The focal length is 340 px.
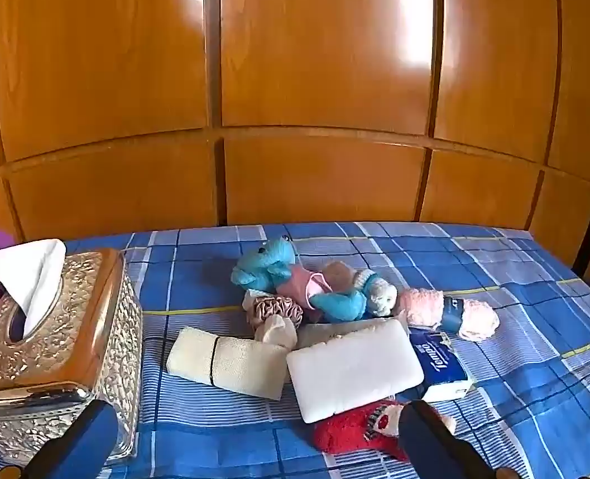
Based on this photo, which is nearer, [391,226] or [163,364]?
[163,364]

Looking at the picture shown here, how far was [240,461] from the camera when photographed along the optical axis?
208 mm

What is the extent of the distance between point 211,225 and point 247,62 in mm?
288

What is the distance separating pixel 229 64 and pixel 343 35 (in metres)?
0.190

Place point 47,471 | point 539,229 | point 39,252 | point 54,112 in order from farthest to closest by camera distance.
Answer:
point 539,229 → point 54,112 → point 39,252 → point 47,471

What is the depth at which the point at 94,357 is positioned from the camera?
0.552 ft

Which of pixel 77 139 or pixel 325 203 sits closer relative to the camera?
pixel 77 139

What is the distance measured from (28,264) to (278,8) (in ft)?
1.599

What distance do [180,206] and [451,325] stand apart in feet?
1.488

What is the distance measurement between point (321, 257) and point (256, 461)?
32.3 cm

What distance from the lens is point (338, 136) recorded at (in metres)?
0.574

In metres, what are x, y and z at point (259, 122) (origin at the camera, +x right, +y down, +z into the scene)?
(-0.053, -0.190, 0.531)

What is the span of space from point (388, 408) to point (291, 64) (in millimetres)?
492

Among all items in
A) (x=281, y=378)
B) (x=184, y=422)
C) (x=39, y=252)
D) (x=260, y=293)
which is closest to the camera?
(x=39, y=252)

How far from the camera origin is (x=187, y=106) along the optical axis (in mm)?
489

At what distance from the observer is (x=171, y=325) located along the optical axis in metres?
0.336

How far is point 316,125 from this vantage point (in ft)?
1.823

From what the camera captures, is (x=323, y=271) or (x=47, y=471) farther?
(x=323, y=271)

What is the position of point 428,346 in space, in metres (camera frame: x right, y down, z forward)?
(0.135, 0.100, 0.311)

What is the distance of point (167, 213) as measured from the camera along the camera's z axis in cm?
55.9

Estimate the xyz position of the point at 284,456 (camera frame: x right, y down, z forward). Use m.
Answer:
(-0.005, 0.159, 0.217)

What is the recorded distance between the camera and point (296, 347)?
0.303 m

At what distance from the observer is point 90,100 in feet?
1.436
